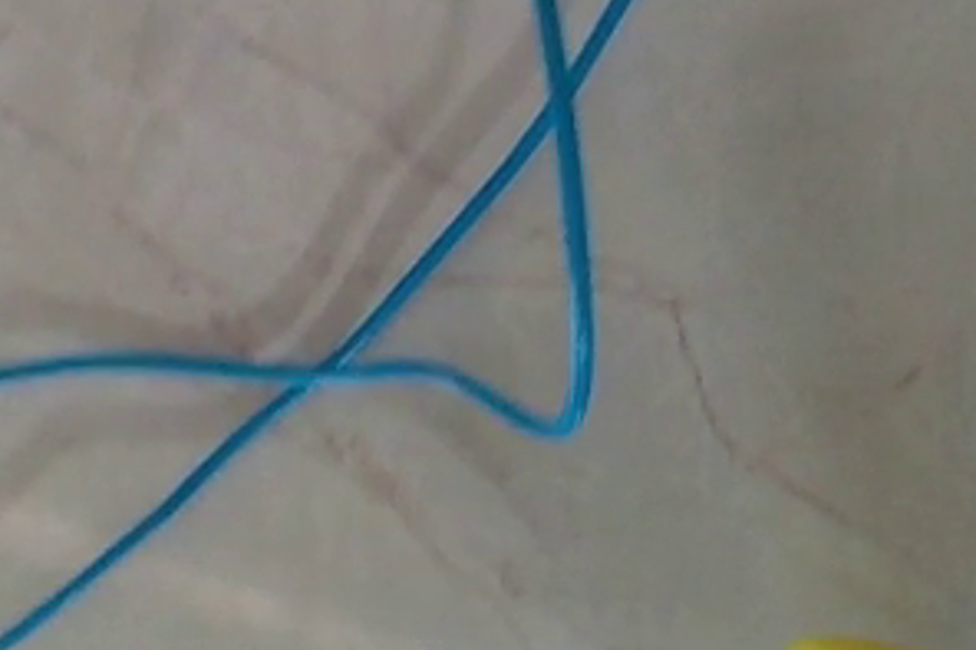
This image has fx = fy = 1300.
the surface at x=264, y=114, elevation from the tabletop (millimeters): 0
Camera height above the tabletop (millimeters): 137
